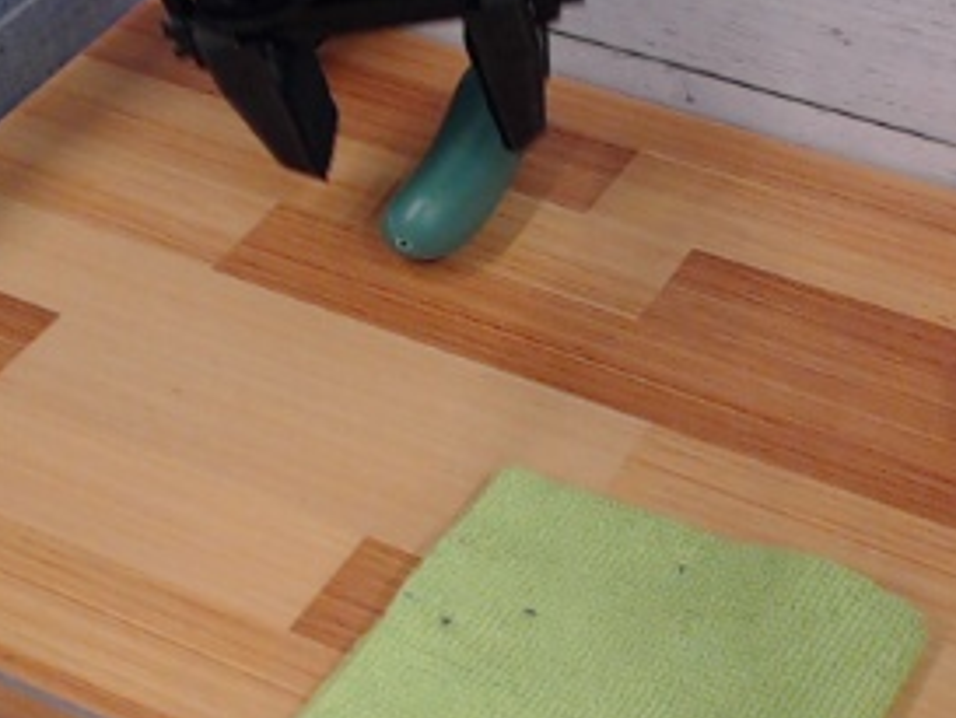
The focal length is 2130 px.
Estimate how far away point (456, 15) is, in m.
0.498
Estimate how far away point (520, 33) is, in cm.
48.9
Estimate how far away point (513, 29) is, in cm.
48.8
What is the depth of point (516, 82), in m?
0.503
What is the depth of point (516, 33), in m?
0.489
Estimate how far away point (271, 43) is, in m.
0.498
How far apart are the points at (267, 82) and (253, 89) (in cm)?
0.4
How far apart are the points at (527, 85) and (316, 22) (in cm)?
5.1
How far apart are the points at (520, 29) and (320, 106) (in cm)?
7.2
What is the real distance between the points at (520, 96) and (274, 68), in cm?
5.8
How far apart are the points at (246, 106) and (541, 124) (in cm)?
7.1
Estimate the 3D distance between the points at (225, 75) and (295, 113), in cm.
2.1
